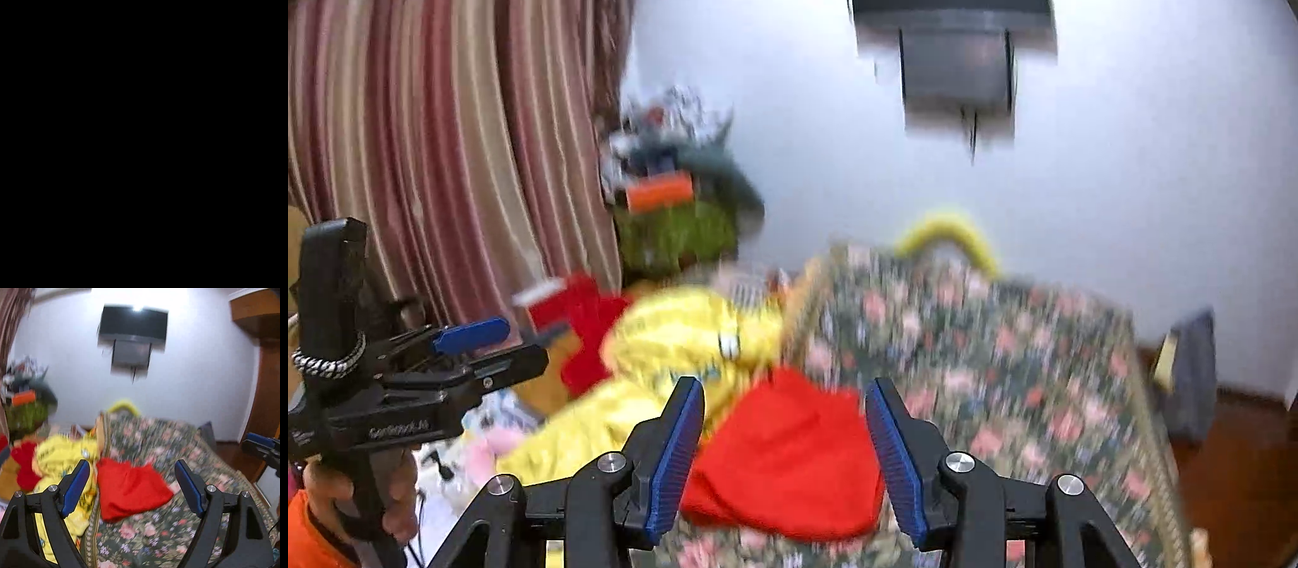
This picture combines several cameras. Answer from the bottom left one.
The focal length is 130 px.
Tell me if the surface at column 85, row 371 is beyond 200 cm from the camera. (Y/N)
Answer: N
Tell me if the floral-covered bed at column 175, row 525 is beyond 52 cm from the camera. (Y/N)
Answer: N
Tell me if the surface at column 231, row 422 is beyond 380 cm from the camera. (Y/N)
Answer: N
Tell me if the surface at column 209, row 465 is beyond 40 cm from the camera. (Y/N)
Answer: Y
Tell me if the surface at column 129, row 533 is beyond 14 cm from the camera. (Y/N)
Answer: Y
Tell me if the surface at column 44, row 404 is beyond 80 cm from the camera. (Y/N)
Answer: Y
